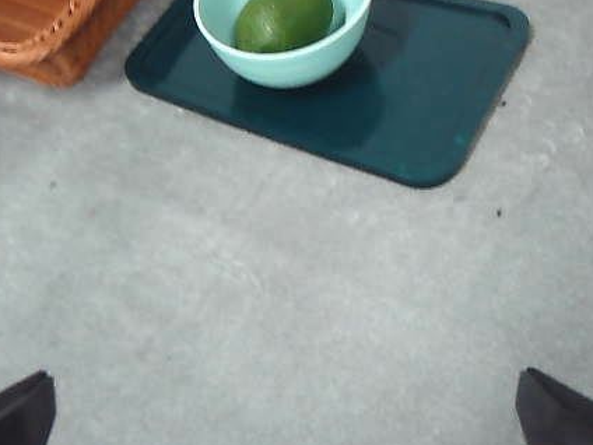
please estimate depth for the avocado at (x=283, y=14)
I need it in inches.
16.4 inches
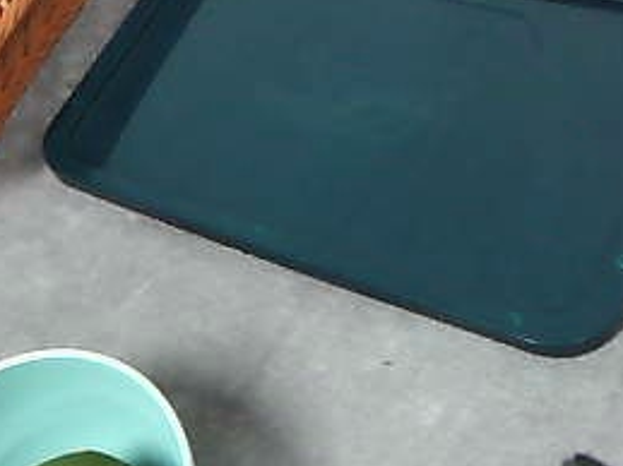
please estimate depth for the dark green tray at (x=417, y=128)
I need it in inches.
17.8 inches
